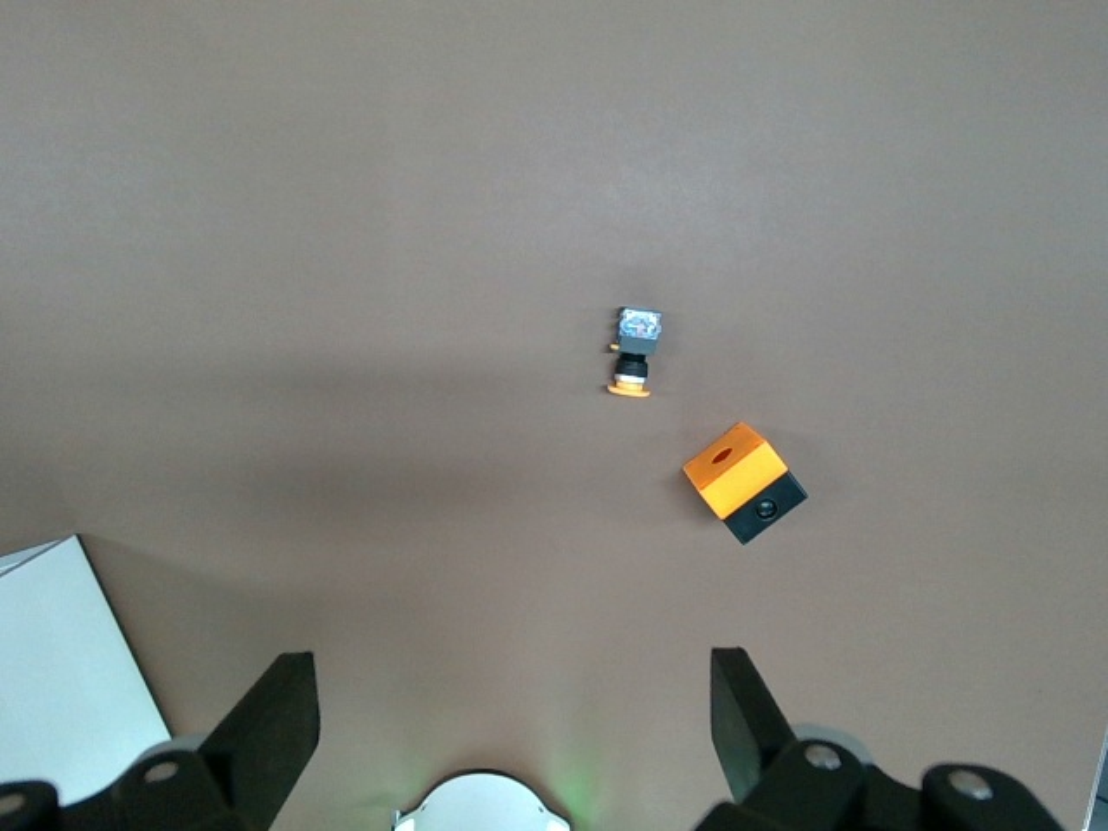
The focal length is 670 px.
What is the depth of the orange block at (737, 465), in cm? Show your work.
Actual size ≈ 7.1 cm
Edge pixels: (700, 494), (768, 443)
Apparent size = sqrt((768 - 700)^2 + (494 - 443)^2) = 85 px
Distance = focal length * actual size / apparent size = 670 * 7.1 / 85 = 56.0 cm
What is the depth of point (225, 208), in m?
0.580
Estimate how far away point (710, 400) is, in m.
0.628
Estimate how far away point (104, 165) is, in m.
0.569
